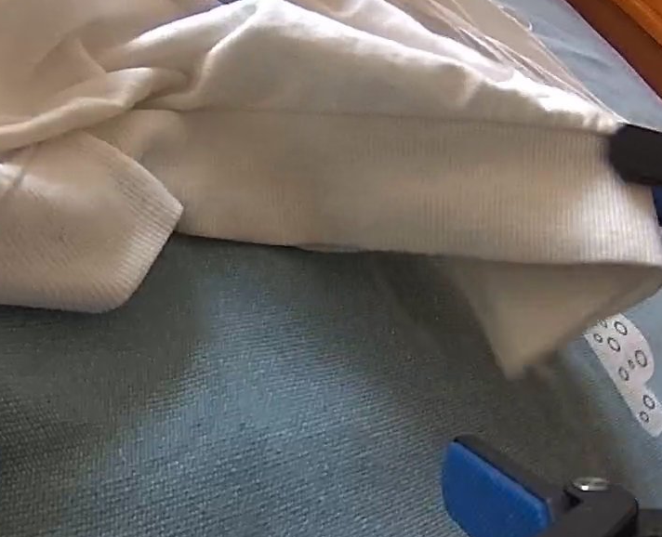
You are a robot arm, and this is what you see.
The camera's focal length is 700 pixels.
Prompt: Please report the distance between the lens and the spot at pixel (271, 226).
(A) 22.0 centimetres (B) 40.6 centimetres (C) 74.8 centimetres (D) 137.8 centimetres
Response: (A) 22.0 centimetres

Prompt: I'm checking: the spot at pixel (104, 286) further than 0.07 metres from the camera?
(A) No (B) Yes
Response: (B) Yes

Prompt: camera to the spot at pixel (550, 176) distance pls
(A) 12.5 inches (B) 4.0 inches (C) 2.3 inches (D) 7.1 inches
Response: (D) 7.1 inches

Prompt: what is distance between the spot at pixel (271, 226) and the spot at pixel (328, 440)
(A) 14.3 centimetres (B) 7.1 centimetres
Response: (B) 7.1 centimetres

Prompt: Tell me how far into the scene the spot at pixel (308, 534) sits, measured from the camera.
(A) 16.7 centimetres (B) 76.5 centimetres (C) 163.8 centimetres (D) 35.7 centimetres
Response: (A) 16.7 centimetres

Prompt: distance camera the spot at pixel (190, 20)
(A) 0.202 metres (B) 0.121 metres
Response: (A) 0.202 metres

